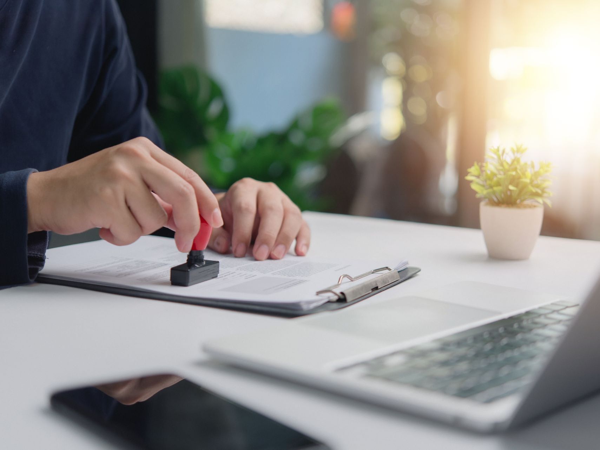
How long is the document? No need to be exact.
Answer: Somewhere around 32 centimetres.
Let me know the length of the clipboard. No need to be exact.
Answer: Roughly 31 centimetres.
